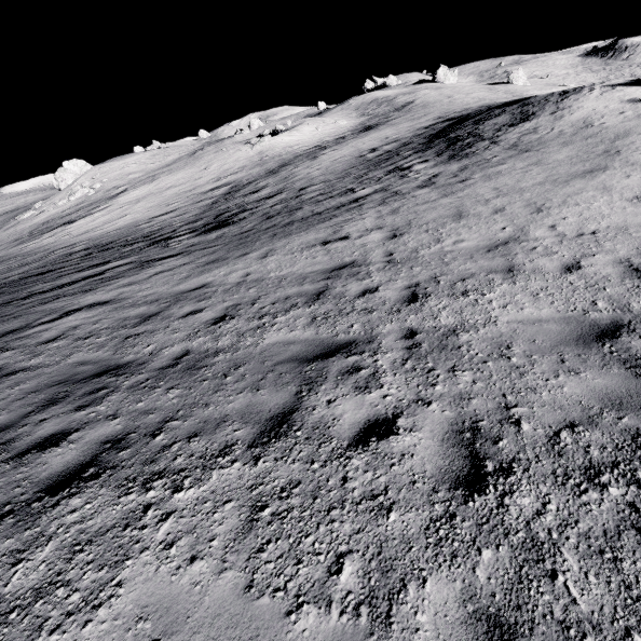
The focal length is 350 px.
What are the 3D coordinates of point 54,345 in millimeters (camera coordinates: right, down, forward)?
(-5918, 552, 7879)

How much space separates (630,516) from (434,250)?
7.13m

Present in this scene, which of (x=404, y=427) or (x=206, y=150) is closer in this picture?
(x=404, y=427)

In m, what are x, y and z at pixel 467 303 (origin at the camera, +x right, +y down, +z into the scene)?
(2.74, -0.32, 6.32)

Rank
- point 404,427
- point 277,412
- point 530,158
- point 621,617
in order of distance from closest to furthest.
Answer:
point 621,617, point 404,427, point 277,412, point 530,158

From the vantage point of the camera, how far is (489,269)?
24.1ft

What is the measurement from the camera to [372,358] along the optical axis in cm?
521

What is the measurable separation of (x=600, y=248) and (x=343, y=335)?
6068 mm

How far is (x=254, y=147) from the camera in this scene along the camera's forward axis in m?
38.5

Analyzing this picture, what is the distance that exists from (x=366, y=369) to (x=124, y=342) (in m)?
5.36

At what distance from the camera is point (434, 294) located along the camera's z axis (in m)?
6.86

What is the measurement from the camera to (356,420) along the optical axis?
4.05 meters

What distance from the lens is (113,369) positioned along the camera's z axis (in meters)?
6.34

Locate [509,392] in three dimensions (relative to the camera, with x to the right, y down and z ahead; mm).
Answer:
(2293, 860, 4129)

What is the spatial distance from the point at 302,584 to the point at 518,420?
106 inches

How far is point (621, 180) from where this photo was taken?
10056mm

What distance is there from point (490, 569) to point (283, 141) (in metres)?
43.0

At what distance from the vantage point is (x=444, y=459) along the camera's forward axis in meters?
3.41

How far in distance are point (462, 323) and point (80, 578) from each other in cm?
562

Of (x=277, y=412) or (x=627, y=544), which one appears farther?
(x=277, y=412)

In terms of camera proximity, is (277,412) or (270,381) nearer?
(277,412)

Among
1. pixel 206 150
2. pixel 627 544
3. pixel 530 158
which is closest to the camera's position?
pixel 627 544

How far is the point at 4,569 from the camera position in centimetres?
291
